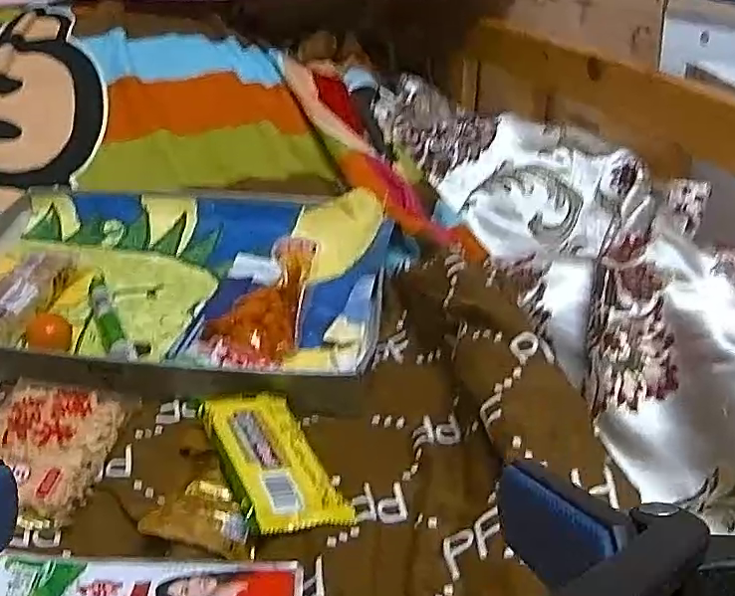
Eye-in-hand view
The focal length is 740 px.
Operator: What's the range from the camera to the point at <570, 315>, in centimetres?
Robot: 47.9cm.
Operator: How long would a straight line from the point at <604, 57> to the point at <602, 56> be, in centimetres?
Robot: About 1.6cm, straight-line.
Operator: What's the range from the camera to the point at <479, 502>, in centimetres?
Robot: 36.2cm.
